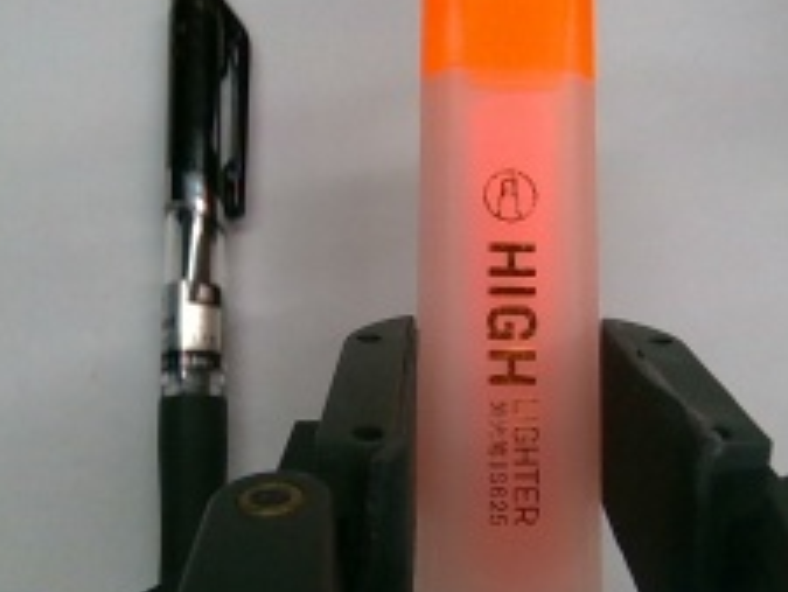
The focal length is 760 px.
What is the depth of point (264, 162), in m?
0.15
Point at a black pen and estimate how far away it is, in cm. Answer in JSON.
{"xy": [211, 36], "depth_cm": 14.9}
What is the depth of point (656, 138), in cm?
17.4
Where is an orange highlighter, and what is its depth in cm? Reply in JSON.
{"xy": [509, 281], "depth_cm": 9.2}
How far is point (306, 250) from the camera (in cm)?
15.2
